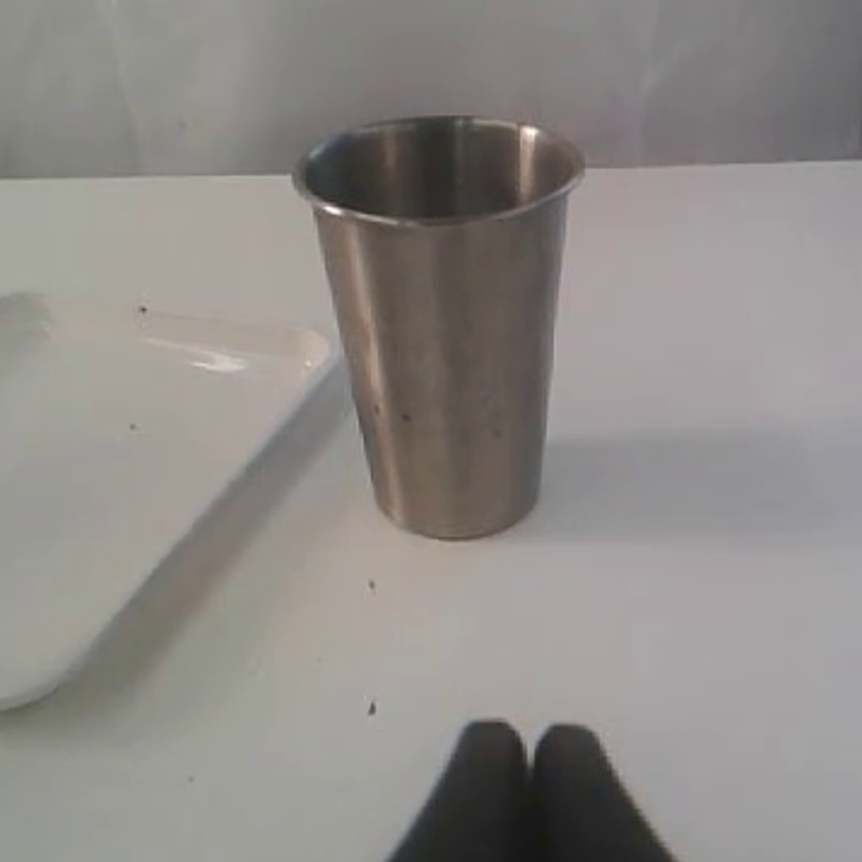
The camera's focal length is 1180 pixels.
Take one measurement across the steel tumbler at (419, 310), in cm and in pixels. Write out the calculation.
Real size ~ 13.5 cm
Endpoints: (390, 517), (447, 117)
Size in the image = sqrt((447 - 390)**2 + (517 - 117)**2) = 404 px
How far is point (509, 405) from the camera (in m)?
0.380
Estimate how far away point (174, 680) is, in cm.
35.9
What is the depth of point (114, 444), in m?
0.468
